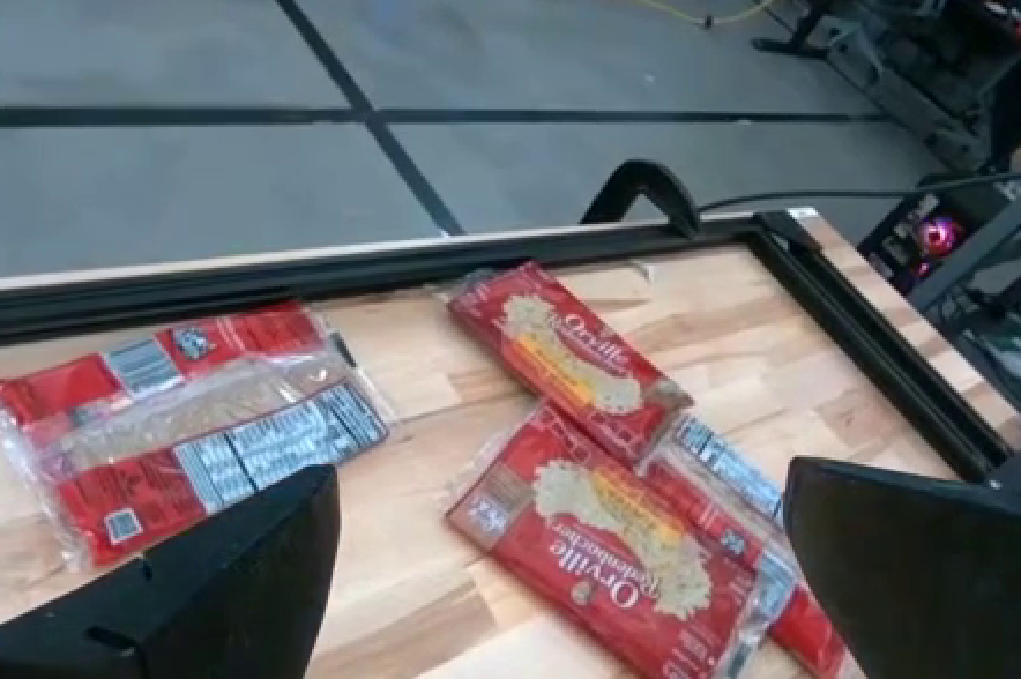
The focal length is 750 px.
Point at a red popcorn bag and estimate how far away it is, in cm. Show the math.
Position in the image: (523, 315)
Edge pixels: (482, 280), (660, 435)
Span in pixels = √((660 - 482)² + (435 - 280)²) = 236 px
Real span ≈ 16.3 cm
Depth = focal length · real span / span in pixels = 750 · 16.3 / 236 = 51.8 cm
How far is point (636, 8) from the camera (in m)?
4.334
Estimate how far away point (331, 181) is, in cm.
210.8
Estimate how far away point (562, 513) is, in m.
0.426
